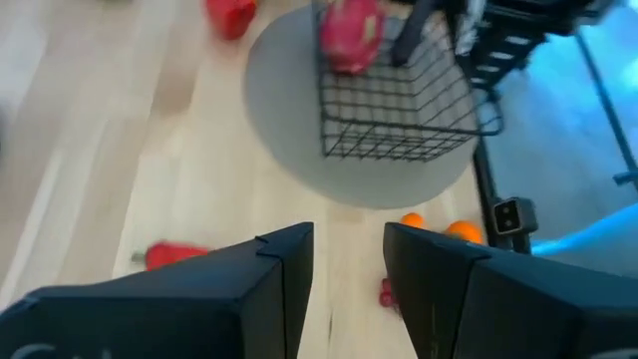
The surface at (153, 70) is at a depth of 44.2 cm.
The surface at (379, 151) has a depth from the camera of 47.8 cm.
In terms of distance to the camera, between the surface at (328, 169) and the surface at (365, 331) the larger belongs to the surface at (328, 169).
The estimated depth of the surface at (135, 144) from the camera is 39.8 cm.
A string stretched from the surface at (365, 331) to the surface at (96, 184) would measure 35.5 cm.
The distance between the lens and the surface at (350, 211) is 43.0 cm.
